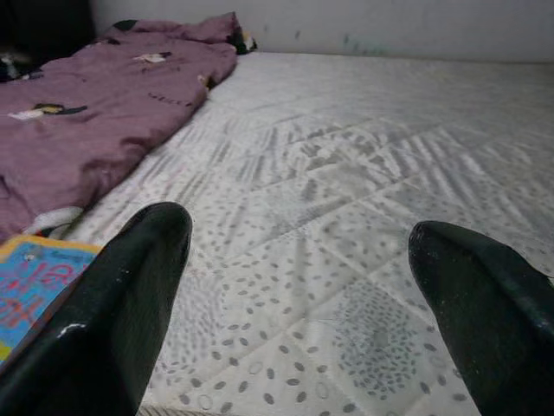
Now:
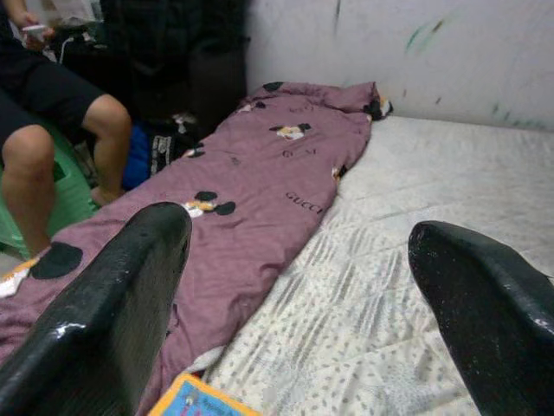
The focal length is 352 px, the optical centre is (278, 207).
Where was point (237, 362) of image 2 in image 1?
[99, 223]
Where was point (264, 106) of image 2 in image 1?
[118, 42]
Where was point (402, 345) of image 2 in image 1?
[286, 181]
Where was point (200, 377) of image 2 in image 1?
[45, 236]
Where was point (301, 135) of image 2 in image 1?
[162, 59]
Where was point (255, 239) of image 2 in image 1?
[114, 125]
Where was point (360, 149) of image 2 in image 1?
[227, 69]
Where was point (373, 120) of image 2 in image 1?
[238, 53]
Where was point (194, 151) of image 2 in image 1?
[29, 76]
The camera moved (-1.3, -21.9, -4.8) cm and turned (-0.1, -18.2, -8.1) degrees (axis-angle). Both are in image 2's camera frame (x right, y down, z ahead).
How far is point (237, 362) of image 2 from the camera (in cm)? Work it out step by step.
Same point in image 1: (99, 223)
Lens distortion: small
Corrected for the turn = (99, 223) rotated by (0.1, 18.2, 8.1) degrees = (223, 205)
Disparity in y = 205 − 362 = -157 px
Pixels from centre = 205 − 207 = -2 px
Depth = (focal length × move down − pixels from centre × move ahead) / disparity = (352 × (-21.9) − (-2) × (-4.8)) / (-157) = (-7708.8 − 9.6) / (-157) = -7718.4 / (-157) = 49.2 cm
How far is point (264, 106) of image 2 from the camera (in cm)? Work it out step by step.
Same point in image 1: (118, 42)
Lens distortion: small
Corrected for the turn = (118, 42) rotated by (0.1, 18.2, 8.1) degrees = (261, 42)
Disparity in y = 42 − 106 = -64 px
Pixels from centre = 42 − 207 = -165 px
Depth = (focal length × move down − pixels from centre × move ahead) / disparity = (352 × (-21.9) − (-165) × (-4.8)) / (-64) = (-7708.8 − 792) / (-64) = -8500.8 / (-64) = 132.8 cm
